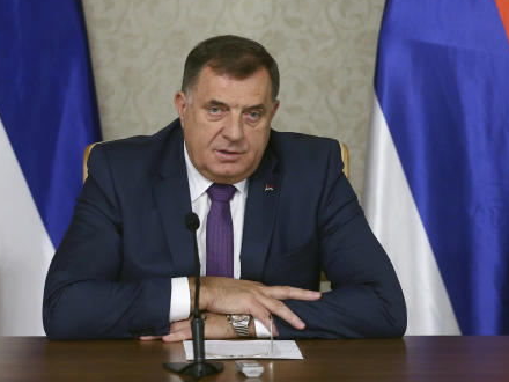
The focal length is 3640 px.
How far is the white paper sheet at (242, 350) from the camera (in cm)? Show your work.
Edges: (183, 350), (301, 350)
Actual size across the view ≈ 21.9 cm
Apparent size = 301 − 183 = 118 px
Depth = focal length × actual size / apparent size = 3640 × 21.9 / 118 = 675.6 cm
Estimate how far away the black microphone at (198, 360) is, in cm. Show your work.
Edges: (186, 215), (212, 376)
Actual size across the view ≈ 29.7 cm
Apparent size = √((212 − 186)² + (376 − 215)²) = 163 px
Depth = focal length × actual size / apparent size = 3640 × 29.7 / 163 = 663.2 cm
